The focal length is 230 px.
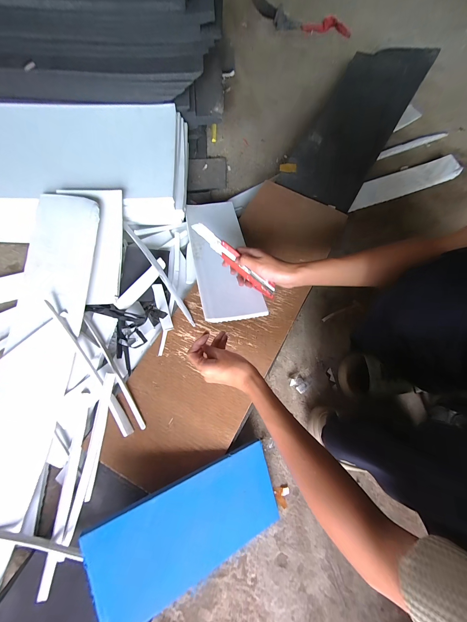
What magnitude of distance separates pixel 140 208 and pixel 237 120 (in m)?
0.54

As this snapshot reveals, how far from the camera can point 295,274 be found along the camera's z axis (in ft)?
1.20

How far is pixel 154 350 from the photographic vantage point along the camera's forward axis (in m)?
0.46

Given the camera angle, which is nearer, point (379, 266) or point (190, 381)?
point (379, 266)

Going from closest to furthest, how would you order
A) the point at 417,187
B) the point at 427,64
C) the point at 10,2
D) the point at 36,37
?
the point at 10,2
the point at 36,37
the point at 417,187
the point at 427,64

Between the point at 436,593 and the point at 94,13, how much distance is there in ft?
3.02

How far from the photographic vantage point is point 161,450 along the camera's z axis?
15.54 inches

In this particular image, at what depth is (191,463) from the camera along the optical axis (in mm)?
392

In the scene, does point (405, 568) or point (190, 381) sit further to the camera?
point (190, 381)

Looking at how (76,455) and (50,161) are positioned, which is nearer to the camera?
(76,455)

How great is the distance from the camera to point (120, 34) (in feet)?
1.60

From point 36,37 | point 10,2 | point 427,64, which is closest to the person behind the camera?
point 10,2

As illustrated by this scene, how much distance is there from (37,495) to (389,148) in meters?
1.25

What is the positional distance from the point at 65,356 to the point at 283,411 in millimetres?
400

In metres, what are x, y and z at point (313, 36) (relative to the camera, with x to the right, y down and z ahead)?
(0.330, -1.121, 0.965)

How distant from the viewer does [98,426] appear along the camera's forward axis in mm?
403

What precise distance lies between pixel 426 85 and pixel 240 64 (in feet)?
2.20

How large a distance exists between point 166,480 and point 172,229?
1.706ft

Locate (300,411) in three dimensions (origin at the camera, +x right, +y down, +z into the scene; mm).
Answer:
(144, 220, 483)

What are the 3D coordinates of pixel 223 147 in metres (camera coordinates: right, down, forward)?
(-0.030, -0.506, 0.730)

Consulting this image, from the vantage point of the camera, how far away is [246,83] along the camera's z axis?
2.859 ft

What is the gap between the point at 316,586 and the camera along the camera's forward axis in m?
0.38

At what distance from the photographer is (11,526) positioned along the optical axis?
0.38 meters
